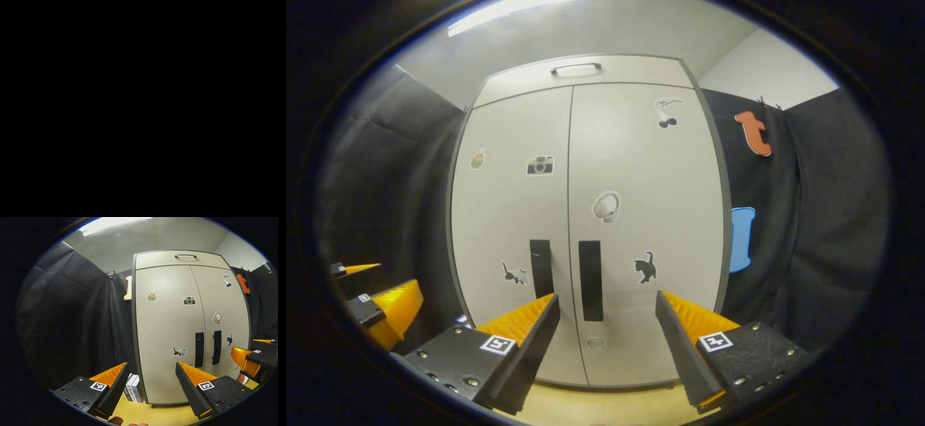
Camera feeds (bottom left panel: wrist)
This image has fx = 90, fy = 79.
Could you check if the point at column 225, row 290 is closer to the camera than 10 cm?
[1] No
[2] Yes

[1]

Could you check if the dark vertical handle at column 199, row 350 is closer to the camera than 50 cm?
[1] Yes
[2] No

[1]

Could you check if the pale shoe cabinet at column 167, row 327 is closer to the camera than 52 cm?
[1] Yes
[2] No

[1]

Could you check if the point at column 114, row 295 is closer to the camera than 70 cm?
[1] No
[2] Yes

[1]

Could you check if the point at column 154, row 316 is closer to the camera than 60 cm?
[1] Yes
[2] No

[1]

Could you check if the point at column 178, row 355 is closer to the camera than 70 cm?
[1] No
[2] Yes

[2]

